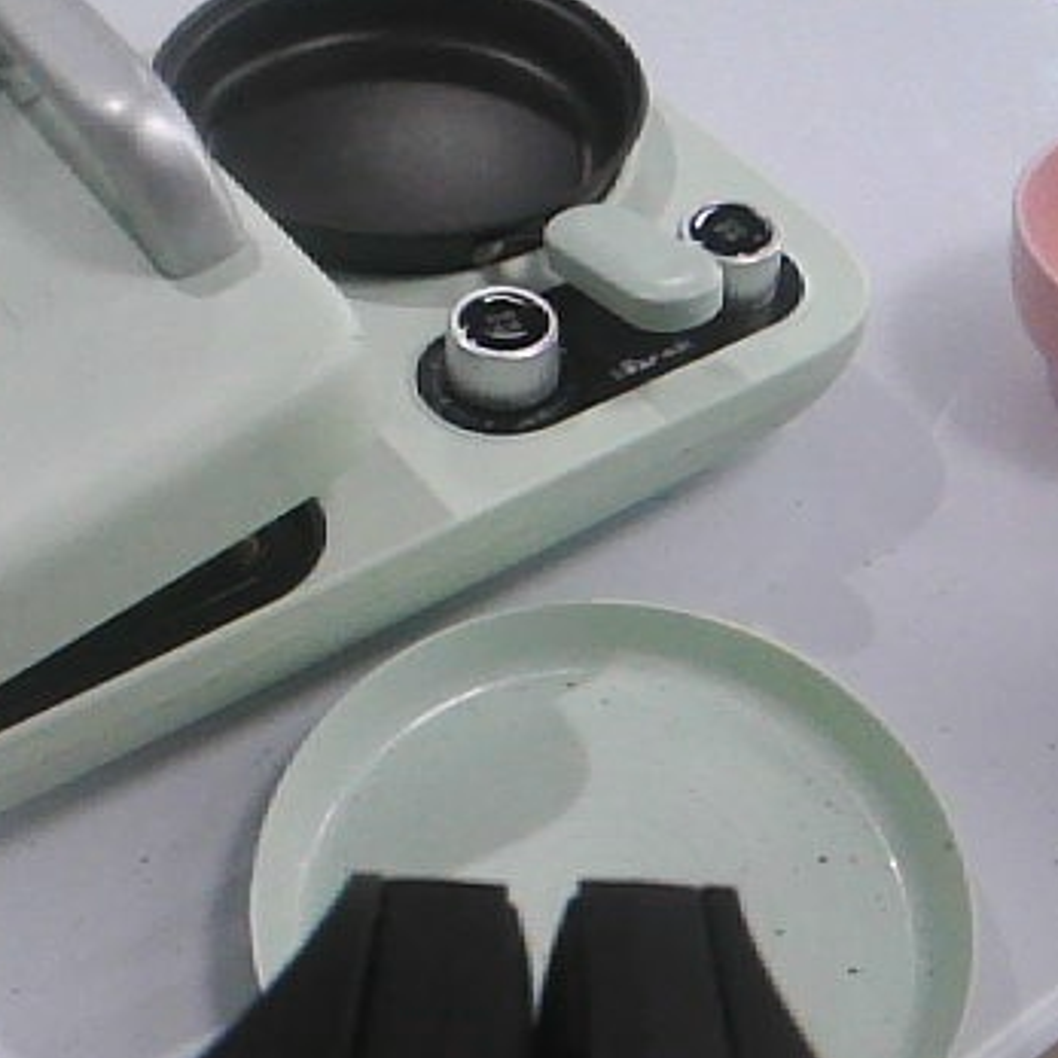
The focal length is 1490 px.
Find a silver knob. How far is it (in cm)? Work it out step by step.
Position in the image: (498, 352)
Endpoints: (501, 288), (501, 410)
Size in the image = 410 - 288 = 122 px
Physical size ≈ 3.7 cm
Distance = focal length * physical size / size in the image = 1490 * 3.7 / 122 = 45.2 cm
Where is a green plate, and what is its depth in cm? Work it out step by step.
Position in the image: (547, 748)
Endpoints: (299, 748), (971, 926)
Size in the image = sqrt((971 - 299)^2 + (926 - 748)^2) = 695 px
Physical size ≈ 18.2 cm
Distance = focal length * physical size / size in the image = 1490 * 18.2 / 695 = 39.0 cm
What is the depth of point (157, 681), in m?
0.376
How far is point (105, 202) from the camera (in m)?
0.384
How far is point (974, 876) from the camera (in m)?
0.412
